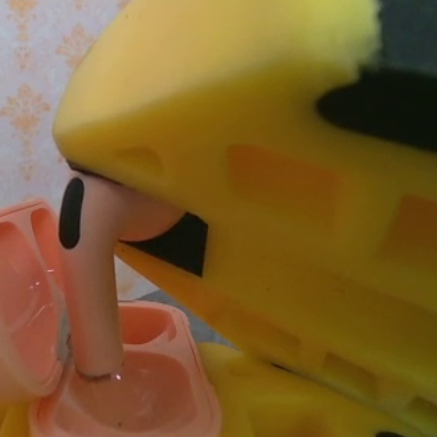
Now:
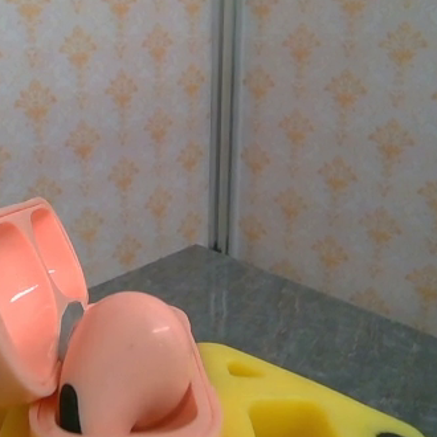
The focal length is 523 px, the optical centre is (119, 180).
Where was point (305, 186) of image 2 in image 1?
hidden
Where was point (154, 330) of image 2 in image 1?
moved
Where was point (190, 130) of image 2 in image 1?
hidden
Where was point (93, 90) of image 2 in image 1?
hidden
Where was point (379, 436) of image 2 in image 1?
on the gripper
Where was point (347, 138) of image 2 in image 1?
hidden
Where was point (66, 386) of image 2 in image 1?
on the gripper
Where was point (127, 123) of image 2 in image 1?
hidden
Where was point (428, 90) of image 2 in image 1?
out of view
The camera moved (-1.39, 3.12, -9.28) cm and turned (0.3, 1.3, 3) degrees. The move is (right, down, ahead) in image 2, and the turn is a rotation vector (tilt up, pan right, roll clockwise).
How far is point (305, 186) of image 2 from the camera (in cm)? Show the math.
In image 1: hidden, so can't triangulate
Estimated depth ≈ 79.9 cm
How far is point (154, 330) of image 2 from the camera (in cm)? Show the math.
In image 1: it moved, so can't triangulate
Estimated depth ≈ 6.0 cm
